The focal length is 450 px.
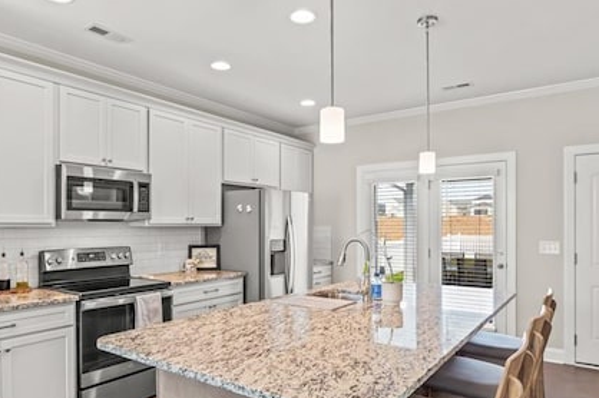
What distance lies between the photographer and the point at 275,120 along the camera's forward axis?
586 cm

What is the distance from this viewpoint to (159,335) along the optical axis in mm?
1841

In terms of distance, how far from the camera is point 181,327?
2.00 m

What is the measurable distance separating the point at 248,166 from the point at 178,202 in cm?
104

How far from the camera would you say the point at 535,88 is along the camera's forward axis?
4539 mm

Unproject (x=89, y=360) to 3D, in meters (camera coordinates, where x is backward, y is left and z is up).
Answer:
(-3.03, 1.45, -1.11)

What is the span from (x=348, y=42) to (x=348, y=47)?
11 cm

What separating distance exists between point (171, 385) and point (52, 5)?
237 cm

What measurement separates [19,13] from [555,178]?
15.1 ft

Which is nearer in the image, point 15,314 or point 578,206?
point 15,314

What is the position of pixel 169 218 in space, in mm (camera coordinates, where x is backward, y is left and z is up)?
(-4089, 1176, -182)

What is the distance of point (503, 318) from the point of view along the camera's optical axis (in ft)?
15.1

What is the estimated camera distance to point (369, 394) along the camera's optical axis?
1.23 m

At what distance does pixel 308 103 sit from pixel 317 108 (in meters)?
0.21

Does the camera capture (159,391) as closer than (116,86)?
Yes

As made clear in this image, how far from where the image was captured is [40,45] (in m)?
3.40

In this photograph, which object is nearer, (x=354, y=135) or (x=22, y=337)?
(x=22, y=337)

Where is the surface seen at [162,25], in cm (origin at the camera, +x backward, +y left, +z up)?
(-311, 92, 116)

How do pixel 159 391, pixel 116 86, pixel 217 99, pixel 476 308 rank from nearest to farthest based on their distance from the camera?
pixel 159 391 → pixel 476 308 → pixel 116 86 → pixel 217 99

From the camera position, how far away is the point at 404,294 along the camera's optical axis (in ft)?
10.1

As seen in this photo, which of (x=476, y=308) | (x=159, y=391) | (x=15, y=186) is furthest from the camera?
(x=15, y=186)

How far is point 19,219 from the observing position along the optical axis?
3.01 meters

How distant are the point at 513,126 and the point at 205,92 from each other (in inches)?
123
